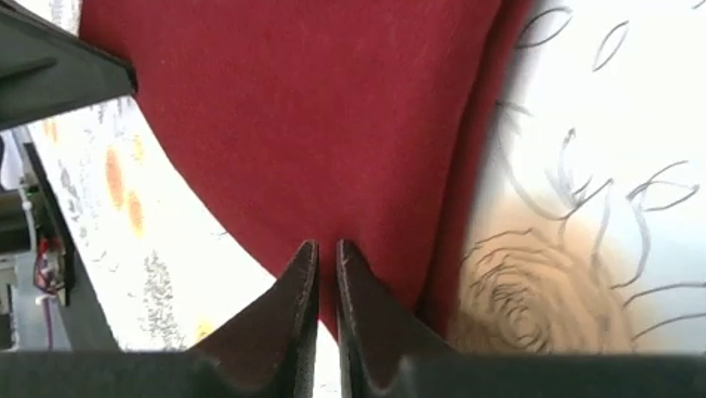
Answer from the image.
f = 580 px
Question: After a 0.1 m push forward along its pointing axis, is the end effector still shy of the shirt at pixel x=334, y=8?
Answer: no

